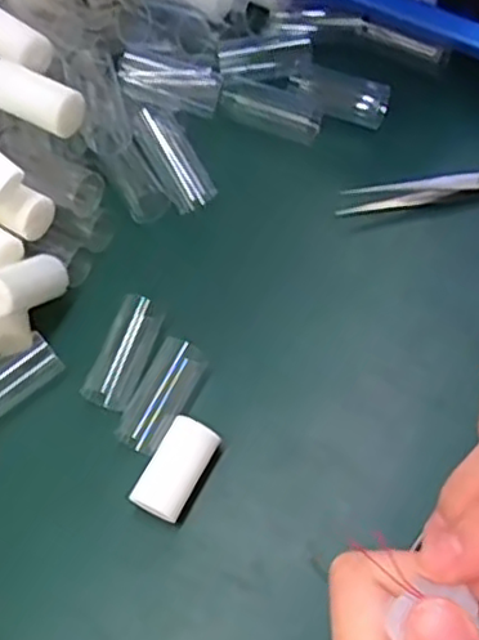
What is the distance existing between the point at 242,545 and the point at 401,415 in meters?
0.089

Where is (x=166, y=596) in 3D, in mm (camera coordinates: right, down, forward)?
(-29, 111, 295)

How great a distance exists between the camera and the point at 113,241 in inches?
14.59

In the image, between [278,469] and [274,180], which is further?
[274,180]

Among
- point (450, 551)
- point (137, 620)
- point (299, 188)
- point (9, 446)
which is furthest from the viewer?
point (299, 188)

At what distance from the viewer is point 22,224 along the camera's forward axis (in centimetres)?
34.8

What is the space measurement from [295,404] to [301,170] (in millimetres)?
122

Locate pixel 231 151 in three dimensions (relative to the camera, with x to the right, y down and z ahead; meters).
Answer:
(-0.004, -0.083, 0.389)

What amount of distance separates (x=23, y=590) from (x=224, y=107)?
251 mm

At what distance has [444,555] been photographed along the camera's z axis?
0.162 meters

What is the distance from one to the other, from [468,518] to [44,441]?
21.7 cm

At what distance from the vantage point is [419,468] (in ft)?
1.032

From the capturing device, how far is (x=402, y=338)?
0.343 metres

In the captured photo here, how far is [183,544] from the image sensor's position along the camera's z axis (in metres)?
0.305

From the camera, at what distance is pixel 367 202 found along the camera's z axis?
371mm

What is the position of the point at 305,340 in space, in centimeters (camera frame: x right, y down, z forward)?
(3.0, 1.0, 34.6)

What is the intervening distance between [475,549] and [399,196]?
0.777 feet

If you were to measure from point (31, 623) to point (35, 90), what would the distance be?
228mm

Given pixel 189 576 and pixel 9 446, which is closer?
pixel 189 576

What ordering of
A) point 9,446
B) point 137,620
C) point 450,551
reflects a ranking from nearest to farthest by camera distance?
1. point 450,551
2. point 137,620
3. point 9,446

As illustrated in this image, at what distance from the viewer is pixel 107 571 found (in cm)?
30.3

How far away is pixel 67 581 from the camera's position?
0.303m

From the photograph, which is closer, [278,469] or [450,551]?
[450,551]
